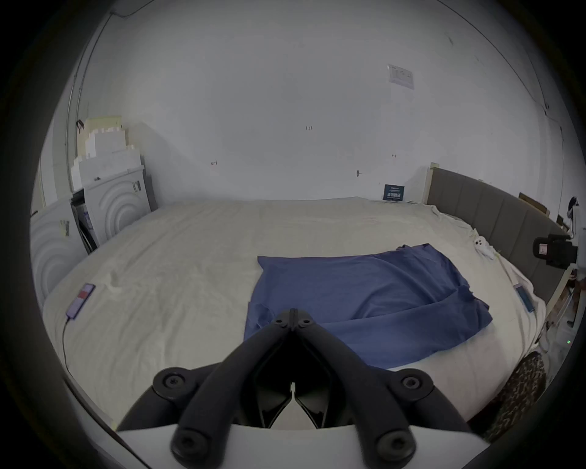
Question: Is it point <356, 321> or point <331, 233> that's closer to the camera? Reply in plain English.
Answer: Should be point <356, 321>.

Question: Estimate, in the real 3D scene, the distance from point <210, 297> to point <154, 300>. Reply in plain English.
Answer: Around 15.7cm, point to point.

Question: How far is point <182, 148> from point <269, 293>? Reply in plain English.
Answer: Roughly 121.8cm in a straight line.

